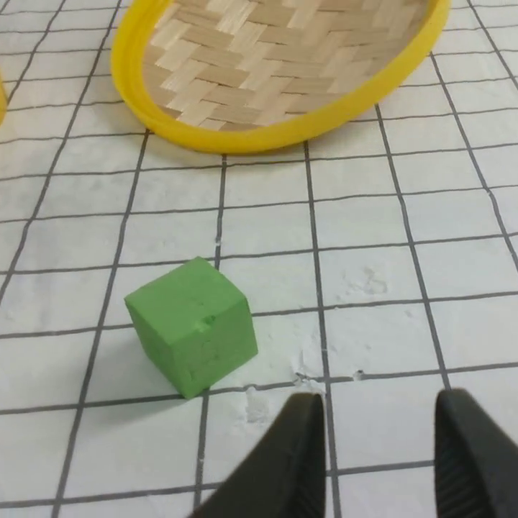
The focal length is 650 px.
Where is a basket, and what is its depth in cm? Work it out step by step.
Pixel: (247, 74)
Opposite edges: (114, 76), (406, 76)
Apparent span = 406 - 114 = 292 px
Physical span ~ 17.8 cm
Distance from the camera = focal length * physical span / apparent span = 650 * 17.8 / 292 = 39.6 cm
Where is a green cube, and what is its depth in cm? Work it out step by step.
Pixel: (189, 308)
Opposite edges: (163, 275), (227, 373)
Apparent span = sqrt((227 - 163)**2 + (373 - 275)**2) = 117 px
Physical span ~ 4.6 cm
Distance from the camera = focal length * physical span / apparent span = 650 * 4.6 / 117 = 25.6 cm
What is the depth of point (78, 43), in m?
0.488
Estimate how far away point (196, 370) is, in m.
0.251
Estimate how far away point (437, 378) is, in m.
0.264
